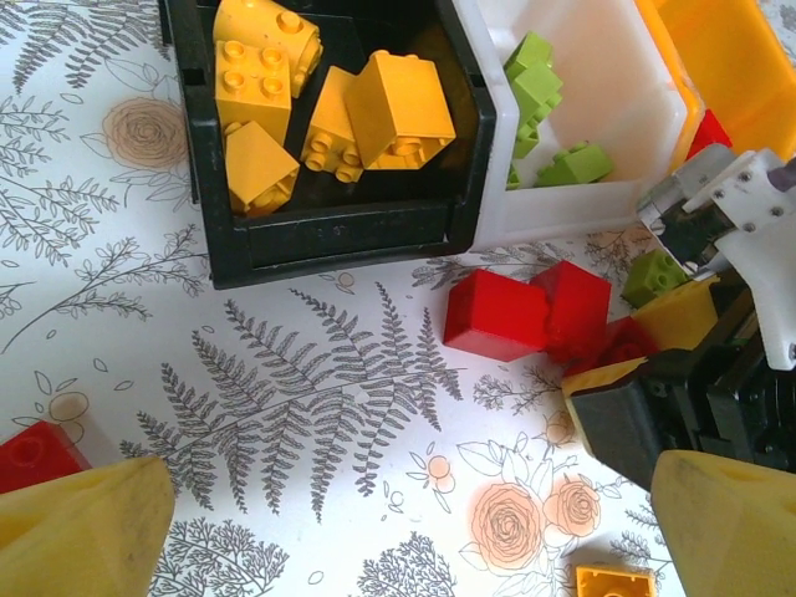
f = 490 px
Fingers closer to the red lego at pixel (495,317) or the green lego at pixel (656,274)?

red lego

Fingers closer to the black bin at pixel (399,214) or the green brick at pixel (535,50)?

black bin

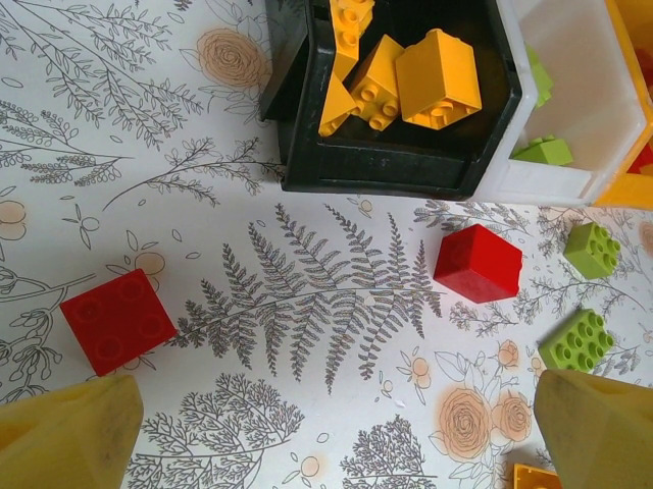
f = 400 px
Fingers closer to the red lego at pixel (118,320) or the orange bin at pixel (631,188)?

red lego

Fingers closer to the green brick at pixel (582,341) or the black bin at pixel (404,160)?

black bin

